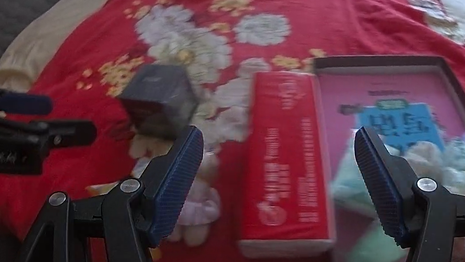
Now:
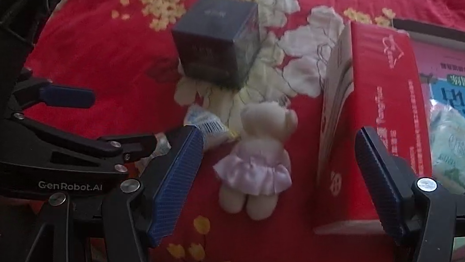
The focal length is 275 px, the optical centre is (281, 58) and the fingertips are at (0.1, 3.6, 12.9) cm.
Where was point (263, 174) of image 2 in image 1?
[192, 209]
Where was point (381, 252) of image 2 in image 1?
out of view
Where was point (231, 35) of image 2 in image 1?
[163, 97]
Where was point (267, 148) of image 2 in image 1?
[195, 188]
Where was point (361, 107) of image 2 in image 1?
[254, 147]
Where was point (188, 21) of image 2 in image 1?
[131, 88]
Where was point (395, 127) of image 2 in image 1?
[287, 161]
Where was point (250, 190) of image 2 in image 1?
[183, 222]
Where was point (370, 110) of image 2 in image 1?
[261, 150]
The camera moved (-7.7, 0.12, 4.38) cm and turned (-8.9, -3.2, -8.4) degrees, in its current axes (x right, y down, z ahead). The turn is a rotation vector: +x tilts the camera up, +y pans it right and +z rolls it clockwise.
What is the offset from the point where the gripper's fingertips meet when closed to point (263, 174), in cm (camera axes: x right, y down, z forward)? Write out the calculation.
Match in image 1: (192, 209)
Lens distortion: too large to triangulate
Depth ≈ 21.1 cm
Right of the camera ≈ -1.5 cm
Down from the camera ≈ 9.5 cm
From the fingertips = (right, down, depth) − fingertips = (-1.5, 9.5, 21.1) − (0.1, 3.6, 12.9) = (-1.6, 5.9, 8.2) cm
Would closing now pinch that exact spot? no
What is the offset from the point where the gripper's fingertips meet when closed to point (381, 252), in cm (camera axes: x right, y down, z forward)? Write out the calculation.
Match in image 1: out of view, so can't triangulate
Depth ≈ 18.9 cm
Right of the camera ≈ 9.0 cm
Down from the camera ≈ 17.4 cm
From the fingertips = (right, down, depth) − fingertips = (9.0, 17.4, 18.9) − (0.1, 3.6, 12.9) = (8.9, 13.8, 6.0) cm
Would closing now pinch that exact spot? no
